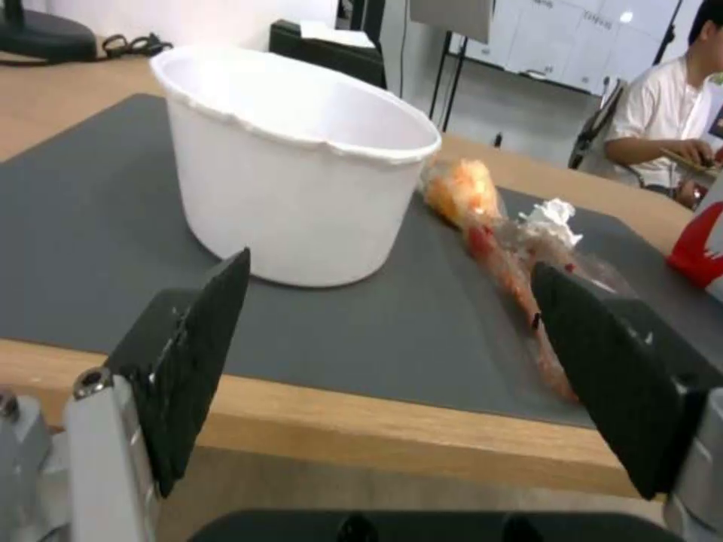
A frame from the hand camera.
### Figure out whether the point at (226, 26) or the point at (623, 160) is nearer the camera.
the point at (226, 26)

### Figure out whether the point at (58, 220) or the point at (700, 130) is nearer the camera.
the point at (58, 220)

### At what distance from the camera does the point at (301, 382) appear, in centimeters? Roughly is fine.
22 cm

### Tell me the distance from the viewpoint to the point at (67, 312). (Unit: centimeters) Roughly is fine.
22 cm

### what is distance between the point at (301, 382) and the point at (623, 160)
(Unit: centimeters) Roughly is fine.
206 cm

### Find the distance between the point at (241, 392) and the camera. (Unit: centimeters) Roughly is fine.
21 cm

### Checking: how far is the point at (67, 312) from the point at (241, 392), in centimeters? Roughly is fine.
11 cm

